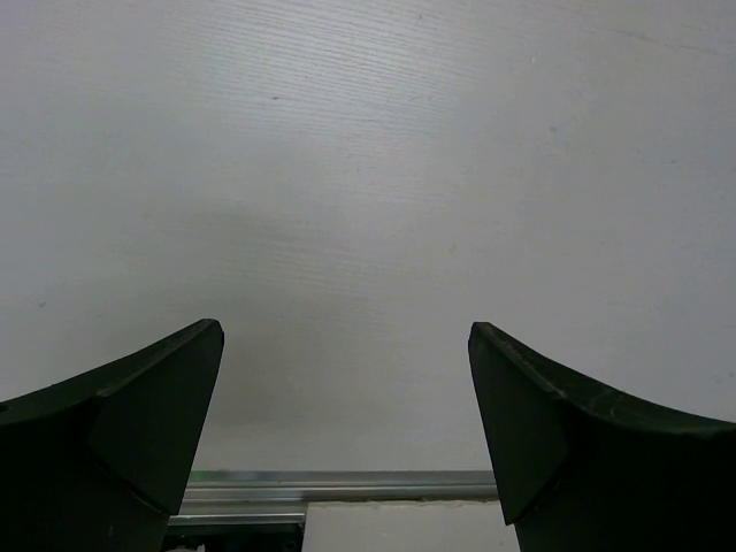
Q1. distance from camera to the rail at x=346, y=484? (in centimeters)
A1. From the viewpoint of this photo, the rail at x=346, y=484 is 39.2 cm away.

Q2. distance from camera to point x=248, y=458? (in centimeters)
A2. From the viewpoint of this photo, point x=248, y=458 is 37.0 cm away.

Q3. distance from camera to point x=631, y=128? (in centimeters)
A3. From the viewpoint of this photo, point x=631, y=128 is 35.9 cm away.

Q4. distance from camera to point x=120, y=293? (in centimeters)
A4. From the viewpoint of this photo, point x=120, y=293 is 32.2 cm away.

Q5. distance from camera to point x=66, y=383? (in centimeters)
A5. From the viewpoint of this photo, point x=66, y=383 is 9.3 cm away.

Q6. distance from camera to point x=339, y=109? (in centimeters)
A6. From the viewpoint of this photo, point x=339, y=109 is 31.8 cm away.

